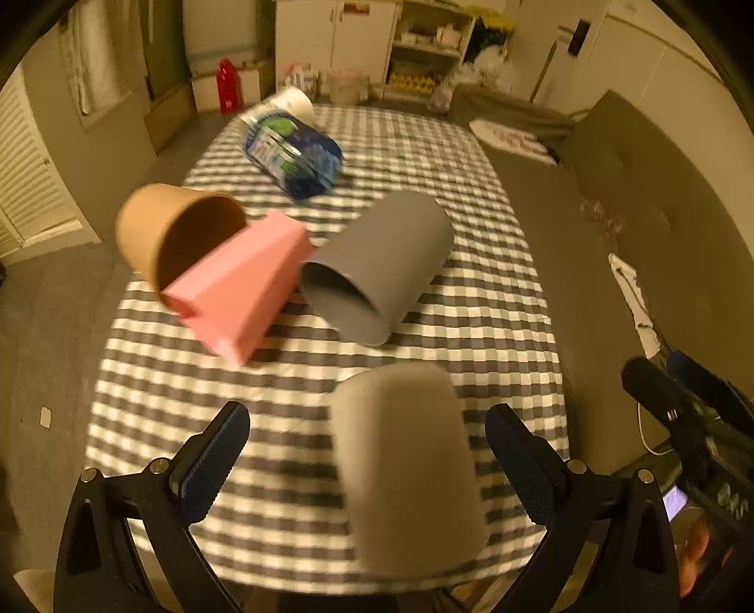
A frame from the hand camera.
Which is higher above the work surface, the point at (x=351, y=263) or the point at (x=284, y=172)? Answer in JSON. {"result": "point at (x=351, y=263)"}
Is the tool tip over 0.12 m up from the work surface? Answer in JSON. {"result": false}
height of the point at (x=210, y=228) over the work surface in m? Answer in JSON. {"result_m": 0.040}
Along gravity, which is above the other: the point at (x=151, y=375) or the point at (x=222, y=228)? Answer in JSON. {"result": "point at (x=222, y=228)"}
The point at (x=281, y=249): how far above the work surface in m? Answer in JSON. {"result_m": 0.049}
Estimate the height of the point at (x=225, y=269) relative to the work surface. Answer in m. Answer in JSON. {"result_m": 0.059}
